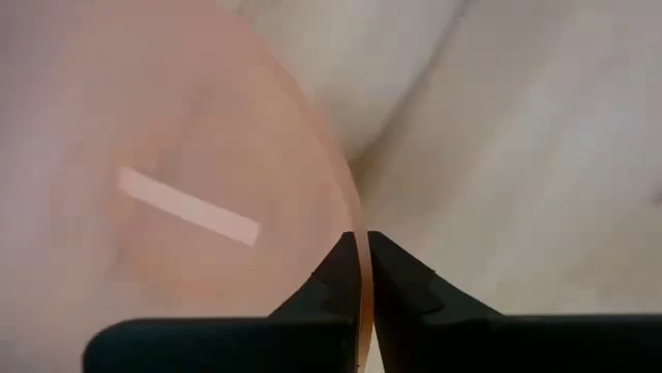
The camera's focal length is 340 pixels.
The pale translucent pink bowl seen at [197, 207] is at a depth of 0.164 m.
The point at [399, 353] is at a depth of 0.070 m.
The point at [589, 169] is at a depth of 0.163 m.
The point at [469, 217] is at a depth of 0.168 m.
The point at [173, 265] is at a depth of 0.170 m.
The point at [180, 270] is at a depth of 0.170 m.
